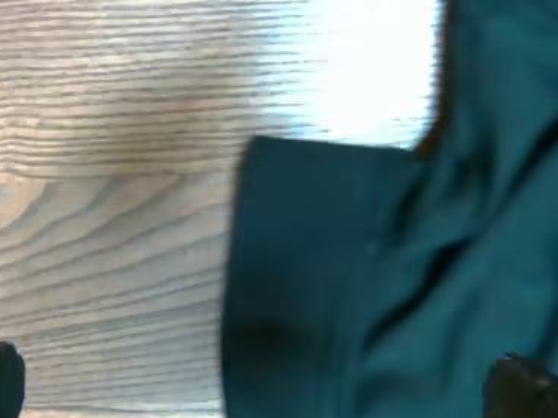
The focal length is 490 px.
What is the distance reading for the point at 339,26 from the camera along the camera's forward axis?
0.21m

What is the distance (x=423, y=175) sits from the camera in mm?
225

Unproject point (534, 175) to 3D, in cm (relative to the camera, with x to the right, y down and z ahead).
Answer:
(11.6, -1.5, 22.5)

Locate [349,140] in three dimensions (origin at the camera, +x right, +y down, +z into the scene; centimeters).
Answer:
(3.2, -3.1, 22.3)

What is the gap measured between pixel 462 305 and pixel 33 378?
0.725ft

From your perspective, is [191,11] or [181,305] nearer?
[191,11]

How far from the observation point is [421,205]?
22.6 cm

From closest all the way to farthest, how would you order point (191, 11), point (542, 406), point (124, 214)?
point (542, 406) < point (191, 11) < point (124, 214)

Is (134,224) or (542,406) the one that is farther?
(134,224)

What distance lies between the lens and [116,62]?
0.704ft

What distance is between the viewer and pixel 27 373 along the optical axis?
0.25m

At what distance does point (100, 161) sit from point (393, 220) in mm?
139

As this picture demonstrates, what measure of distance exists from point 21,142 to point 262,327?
0.14m

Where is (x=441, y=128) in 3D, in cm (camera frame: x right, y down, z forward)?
(7.3, -3.6, 22.2)

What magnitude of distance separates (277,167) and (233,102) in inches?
1.39

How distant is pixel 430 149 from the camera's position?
0.22 metres

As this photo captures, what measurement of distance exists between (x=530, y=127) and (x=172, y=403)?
22.0 cm

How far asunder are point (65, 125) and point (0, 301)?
97 millimetres

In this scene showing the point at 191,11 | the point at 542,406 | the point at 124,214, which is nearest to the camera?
the point at 542,406

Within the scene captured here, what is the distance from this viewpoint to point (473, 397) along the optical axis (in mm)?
249

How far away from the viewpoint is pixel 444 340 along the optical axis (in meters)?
0.24

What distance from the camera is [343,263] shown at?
0.23 metres
